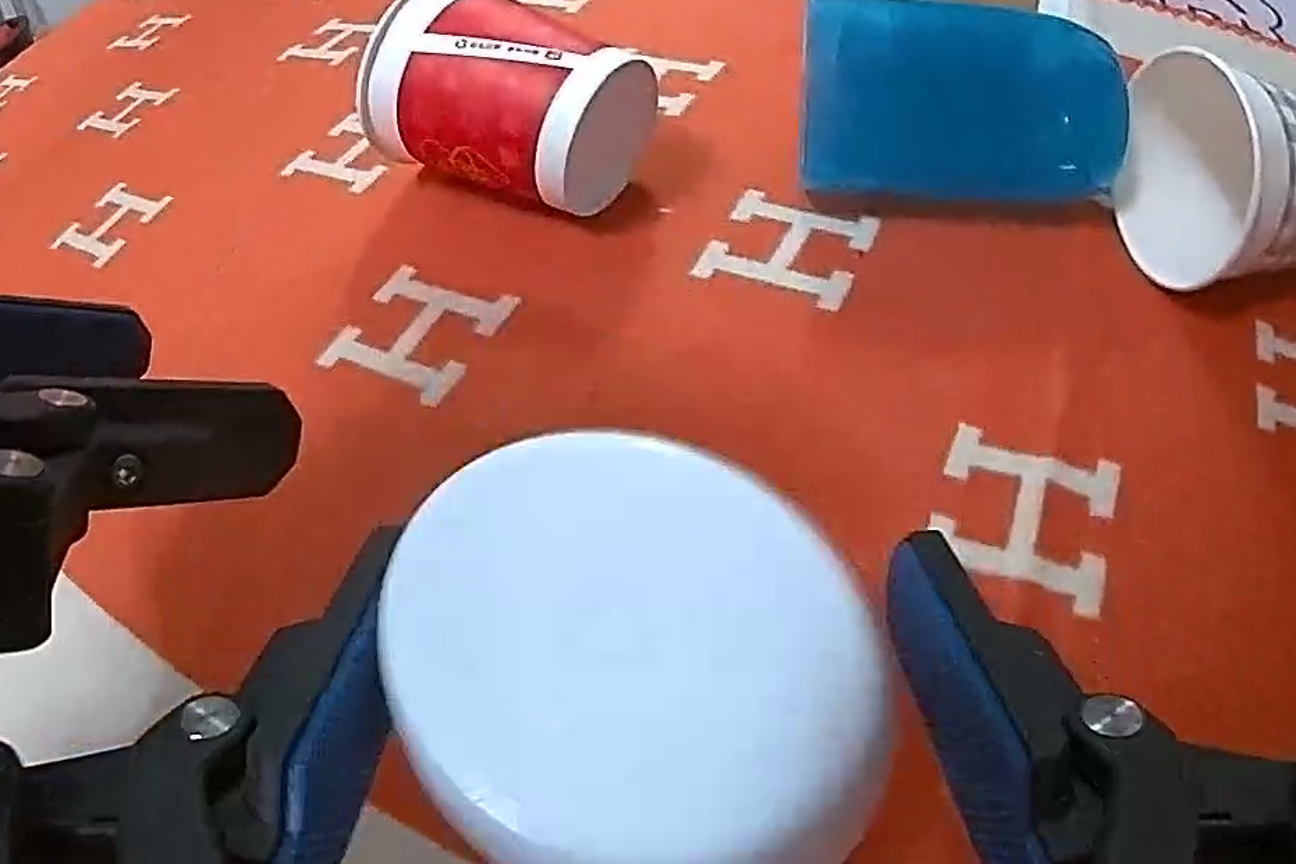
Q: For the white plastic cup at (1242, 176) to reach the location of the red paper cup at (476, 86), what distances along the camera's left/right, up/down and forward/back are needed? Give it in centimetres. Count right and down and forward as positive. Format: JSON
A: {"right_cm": -22.2, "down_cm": -2.9, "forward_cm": 4.5}
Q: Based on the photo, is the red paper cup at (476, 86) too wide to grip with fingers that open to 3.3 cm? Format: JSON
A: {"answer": true}
